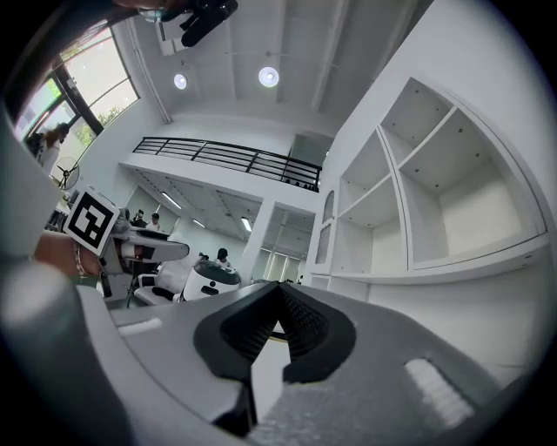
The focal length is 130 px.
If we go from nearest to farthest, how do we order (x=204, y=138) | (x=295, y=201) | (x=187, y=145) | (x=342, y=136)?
(x=342, y=136) → (x=295, y=201) → (x=187, y=145) → (x=204, y=138)

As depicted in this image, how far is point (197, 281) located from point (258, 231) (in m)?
1.198

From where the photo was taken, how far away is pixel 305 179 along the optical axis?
2.859 metres

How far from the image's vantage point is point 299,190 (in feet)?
7.861

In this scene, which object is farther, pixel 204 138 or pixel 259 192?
pixel 204 138

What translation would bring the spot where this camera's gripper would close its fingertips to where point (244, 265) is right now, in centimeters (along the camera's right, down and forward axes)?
(-51.9, 63.1, 174.9)

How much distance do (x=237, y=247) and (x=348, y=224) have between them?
5.741 meters

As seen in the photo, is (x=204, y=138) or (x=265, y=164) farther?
(x=204, y=138)

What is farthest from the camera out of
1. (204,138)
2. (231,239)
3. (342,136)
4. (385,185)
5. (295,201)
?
(231,239)

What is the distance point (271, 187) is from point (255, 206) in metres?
0.965

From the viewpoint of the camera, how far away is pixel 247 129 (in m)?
3.373

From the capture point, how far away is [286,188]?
2.388 m

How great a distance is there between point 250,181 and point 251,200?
26.00 inches

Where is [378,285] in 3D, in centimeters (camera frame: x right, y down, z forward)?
(48.9, 33.0, 52.6)

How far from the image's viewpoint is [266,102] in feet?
11.355

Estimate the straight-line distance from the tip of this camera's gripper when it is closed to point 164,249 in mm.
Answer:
180

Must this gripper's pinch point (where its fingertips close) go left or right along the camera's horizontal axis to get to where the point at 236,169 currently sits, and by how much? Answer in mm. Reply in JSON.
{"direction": "left", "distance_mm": 953}

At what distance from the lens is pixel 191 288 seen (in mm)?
998

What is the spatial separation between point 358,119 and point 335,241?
156.5 centimetres

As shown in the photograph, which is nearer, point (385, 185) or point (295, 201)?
point (385, 185)

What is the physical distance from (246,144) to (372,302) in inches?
153.32

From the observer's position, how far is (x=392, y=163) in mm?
340

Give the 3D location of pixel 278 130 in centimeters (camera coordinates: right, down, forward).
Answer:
(-4.2, -261.9, 342.7)

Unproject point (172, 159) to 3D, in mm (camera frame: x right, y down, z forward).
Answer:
(-2554, -1412, 2442)

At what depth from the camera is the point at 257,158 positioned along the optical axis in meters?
2.837

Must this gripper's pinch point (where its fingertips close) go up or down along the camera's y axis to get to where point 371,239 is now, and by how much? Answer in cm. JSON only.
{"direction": "down", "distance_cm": 6.7}

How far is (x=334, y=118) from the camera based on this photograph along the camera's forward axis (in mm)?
3491
